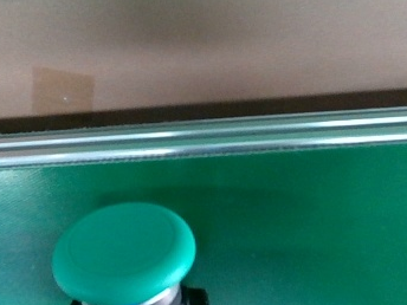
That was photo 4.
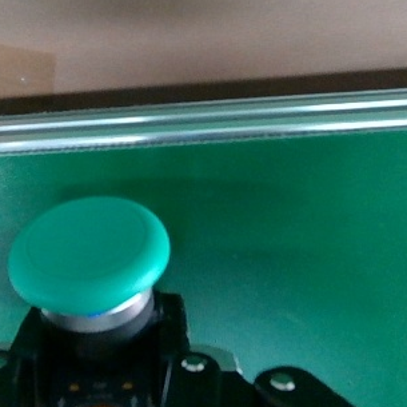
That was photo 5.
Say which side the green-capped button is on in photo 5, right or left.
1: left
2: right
1: left
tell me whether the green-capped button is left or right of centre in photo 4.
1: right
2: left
2: left
